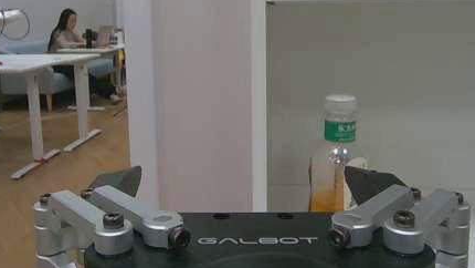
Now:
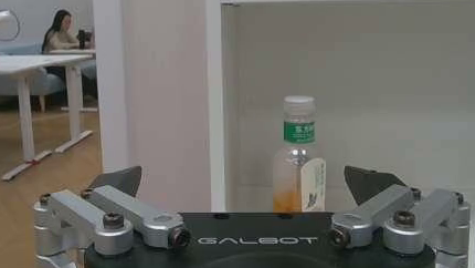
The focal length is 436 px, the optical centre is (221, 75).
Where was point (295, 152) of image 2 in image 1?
[336, 151]
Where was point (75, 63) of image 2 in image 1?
[83, 62]
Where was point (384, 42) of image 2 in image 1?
[417, 42]
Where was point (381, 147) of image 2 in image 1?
[413, 147]
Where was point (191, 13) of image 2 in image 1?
[222, 12]
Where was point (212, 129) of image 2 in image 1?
[255, 127]
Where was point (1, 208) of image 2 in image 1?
[12, 207]
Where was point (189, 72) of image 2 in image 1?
[219, 71]
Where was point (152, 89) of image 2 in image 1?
[182, 87]
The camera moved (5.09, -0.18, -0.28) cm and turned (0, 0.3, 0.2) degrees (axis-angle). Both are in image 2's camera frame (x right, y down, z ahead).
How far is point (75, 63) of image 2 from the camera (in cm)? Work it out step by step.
In image 1: (83, 62)
Lens distortion: small
Without the rotation = (83, 62) rotated by (0, -0.3, -0.2) degrees = (80, 62)
Parallax in x = 80 − 75 = 5 px, too small to triangulate
Depth ≈ 391.5 cm
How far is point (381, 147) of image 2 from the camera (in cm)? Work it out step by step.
In image 1: (413, 147)
Lens distortion: small
Without the rotation = (413, 147) rotated by (0, -0.3, -0.2) degrees = (411, 146)
Parallax in x = 411 − 381 = 30 px
Pixels from centre = 411 − 221 = 190 px
Depth = (focal length × move right − pixels from centre × move ahead) ÷ parallax = (436 × 5.09 − 190 × (-0.28)) ÷ 30 = (2219.24 − (-53.2)) ÷ 30 = 2272.44 ÷ 30 = 75.7 cm
